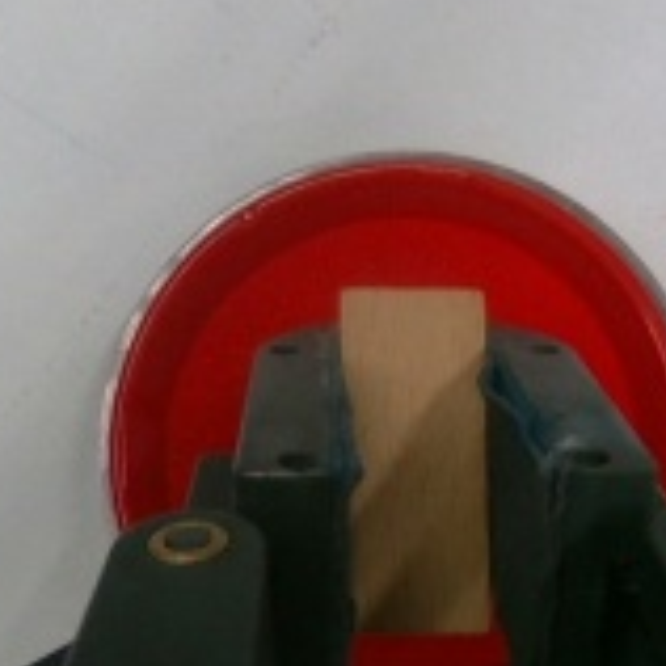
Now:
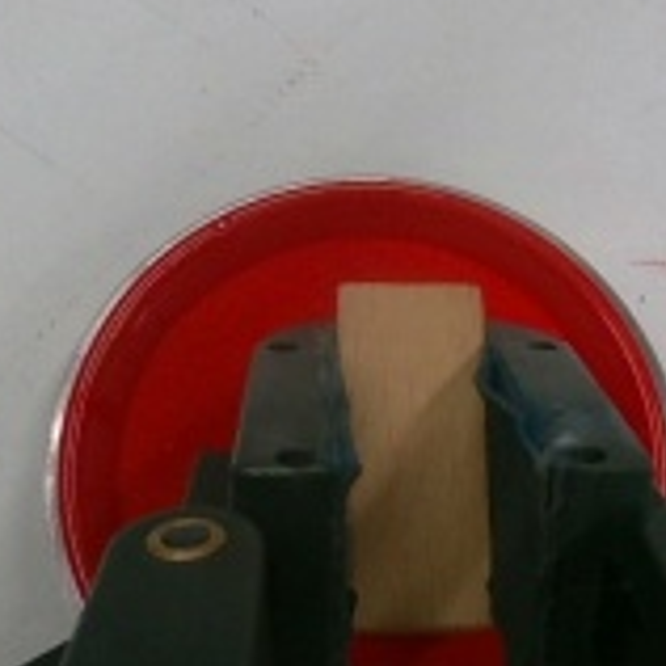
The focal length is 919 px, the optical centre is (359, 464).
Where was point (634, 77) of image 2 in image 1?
out of view
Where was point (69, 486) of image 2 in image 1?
[120, 474]
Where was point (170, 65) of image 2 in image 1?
[190, 33]
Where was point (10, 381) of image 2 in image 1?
[59, 368]
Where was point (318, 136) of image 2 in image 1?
[341, 101]
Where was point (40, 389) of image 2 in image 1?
[88, 377]
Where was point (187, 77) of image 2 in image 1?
[208, 46]
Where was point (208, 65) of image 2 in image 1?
[228, 30]
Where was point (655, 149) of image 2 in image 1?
out of view
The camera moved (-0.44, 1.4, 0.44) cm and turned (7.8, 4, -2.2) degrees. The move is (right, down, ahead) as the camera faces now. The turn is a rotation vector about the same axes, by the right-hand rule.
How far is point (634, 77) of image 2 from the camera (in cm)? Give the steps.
Same point in image 1: out of view, so can't triangulate
Estimated depth ≈ 14.1 cm
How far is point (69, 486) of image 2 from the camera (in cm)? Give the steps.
Same point in image 1: (120, 474)
Lens distortion: small
Without the rotation = (120, 474) rotated by (-7.8, -4, 2.2) degrees = (45, 591)
Disparity in y = 591 − 486 = 105 px
Pixels from centre = 591 − 464 = 127 px
Depth = (focal length × move down − pixels from centre × move ahead) / disparity = (919 × 1.4 − 127 × 0.44) / 105 = (1286.6 − 55.88) / 105 = 1230.72 / 105 = 11.7 cm
